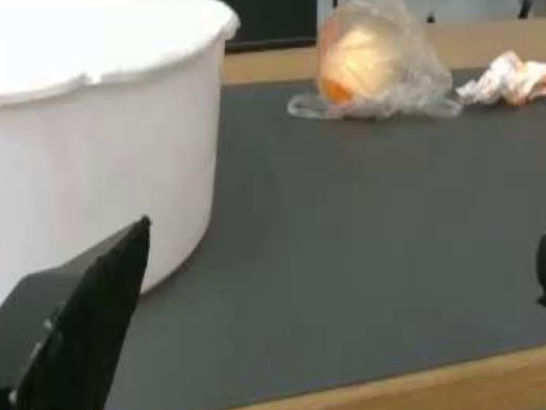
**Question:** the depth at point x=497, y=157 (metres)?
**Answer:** Depth: 0.387 metres.

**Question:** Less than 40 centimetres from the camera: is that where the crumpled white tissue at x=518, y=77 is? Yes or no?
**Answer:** no

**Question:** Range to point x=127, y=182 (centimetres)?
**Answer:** Its depth is about 22.1 centimetres.

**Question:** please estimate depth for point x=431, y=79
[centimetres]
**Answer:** Looks like 45.0 centimetres.

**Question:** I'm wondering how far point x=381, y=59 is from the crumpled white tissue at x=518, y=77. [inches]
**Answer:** approx 5.9 inches

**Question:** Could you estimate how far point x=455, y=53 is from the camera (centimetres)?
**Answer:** Approximately 68.2 centimetres.

